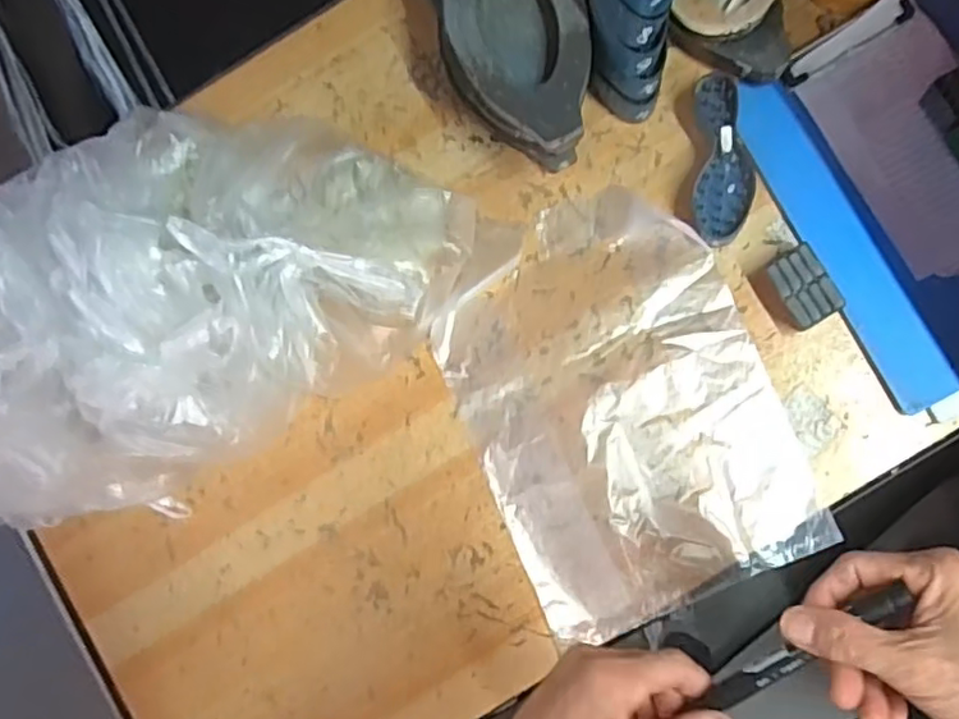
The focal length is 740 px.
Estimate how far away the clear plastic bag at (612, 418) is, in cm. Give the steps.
Edge pixels: (543, 213), (704, 586)
Physical span: about 34.6 cm
Span in pixels = sqrt((704 - 543)^2 + (586 - 213)^2) = 406 px
Distance from the camera = focal length * physical span / span in pixels = 740 * 34.6 / 406 = 63.1 cm
